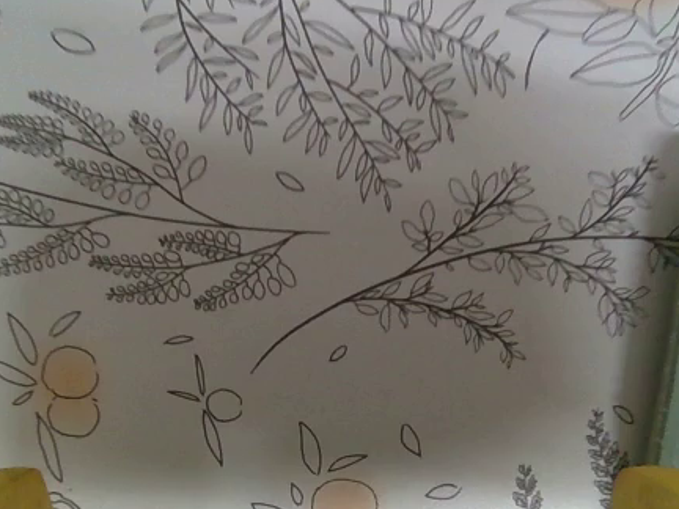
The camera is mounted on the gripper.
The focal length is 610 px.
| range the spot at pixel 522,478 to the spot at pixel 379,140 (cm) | 7.2 |
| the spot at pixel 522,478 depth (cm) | 12.0 |
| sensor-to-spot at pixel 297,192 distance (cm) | 11.6 |
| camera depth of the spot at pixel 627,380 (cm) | 12.0 |
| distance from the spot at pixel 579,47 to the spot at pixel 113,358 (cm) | 10.7 |
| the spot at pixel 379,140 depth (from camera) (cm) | 11.7 |
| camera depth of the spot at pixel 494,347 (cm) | 11.9 |
